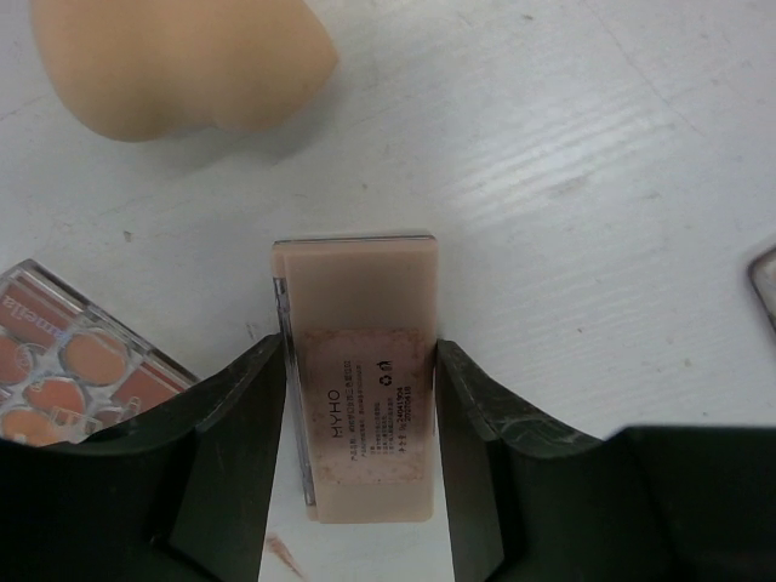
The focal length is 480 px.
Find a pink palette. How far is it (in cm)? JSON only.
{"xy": [359, 411], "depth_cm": 14.7}
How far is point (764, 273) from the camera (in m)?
0.14
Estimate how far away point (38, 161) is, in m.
0.13
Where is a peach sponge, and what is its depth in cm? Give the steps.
Location: (182, 49)
Edges: (46, 70), (332, 70)
Span in pixels = 332 - 46 = 286 px
Actual span ≈ 5.5 cm
Distance = focal length · actual span / span in pixels = 480 · 5.5 / 286 = 9.2 cm
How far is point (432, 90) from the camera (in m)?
0.12
